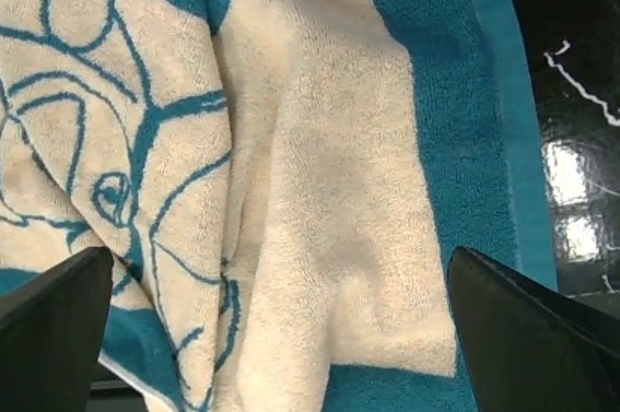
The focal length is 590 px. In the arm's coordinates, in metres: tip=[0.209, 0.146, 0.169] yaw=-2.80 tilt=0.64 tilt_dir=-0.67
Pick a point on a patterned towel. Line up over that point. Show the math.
Patterned towel: pixel (265, 96)
Spot straight below the gripper: (397, 129)
Error right in the picture: about -0.066 m
Error up in the picture: about 0.012 m
Picture right, in the arm's axes = (cos(yaw), sin(yaw)) = (cos(-2.80), sin(-2.80)) = (-0.942, -0.335)
Picture up, in the arm's axes = (-sin(yaw), cos(yaw)) = (0.335, -0.942)
Move = error right * picture right + error up * picture up = -0.066 * (-0.942, -0.335) + 0.012 * (0.335, -0.942) = (0.066, 0.011) m
Target = tip + move = (0.209, 0.146) + (0.066, 0.011) = (0.275, 0.157) m
Length of the move = sqrt(0.066^2 + 0.011^2) = 0.067 m
Lined up before moving (within 0.02 m)? 0.067 >= 0.02, so no
